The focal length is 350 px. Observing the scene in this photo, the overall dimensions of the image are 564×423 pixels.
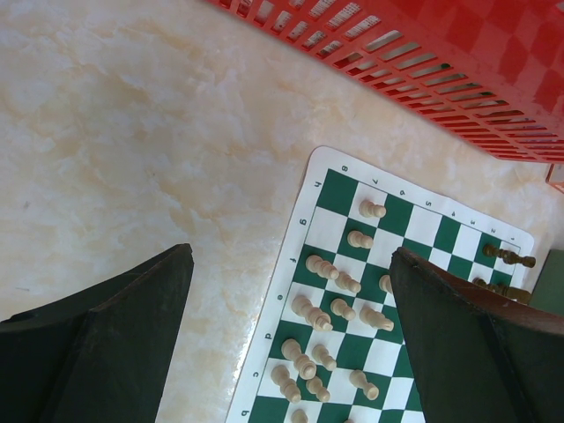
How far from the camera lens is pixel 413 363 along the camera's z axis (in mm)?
120

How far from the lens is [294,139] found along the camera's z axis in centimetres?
31.2

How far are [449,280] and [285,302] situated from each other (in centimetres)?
23.2

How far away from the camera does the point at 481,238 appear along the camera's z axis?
16.06 inches

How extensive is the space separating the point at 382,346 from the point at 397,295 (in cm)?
25.8

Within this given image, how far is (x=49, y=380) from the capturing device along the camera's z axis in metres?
0.064

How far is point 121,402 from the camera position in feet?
0.297

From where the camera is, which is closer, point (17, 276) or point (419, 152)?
point (17, 276)

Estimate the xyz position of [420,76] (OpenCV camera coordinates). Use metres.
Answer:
(0.105, -0.106, 0.267)

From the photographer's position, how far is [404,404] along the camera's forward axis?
385mm

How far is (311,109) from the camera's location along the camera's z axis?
1.034ft

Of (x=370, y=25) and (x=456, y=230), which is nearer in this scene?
(x=370, y=25)

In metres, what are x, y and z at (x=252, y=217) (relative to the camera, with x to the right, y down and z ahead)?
(-0.030, 0.005, 0.303)

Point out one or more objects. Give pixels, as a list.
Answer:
- board (385, 263)

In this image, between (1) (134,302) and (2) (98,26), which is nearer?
(1) (134,302)

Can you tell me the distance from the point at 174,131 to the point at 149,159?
2.9 cm

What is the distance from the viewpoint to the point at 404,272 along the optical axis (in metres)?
0.131

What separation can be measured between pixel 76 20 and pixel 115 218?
0.144 meters
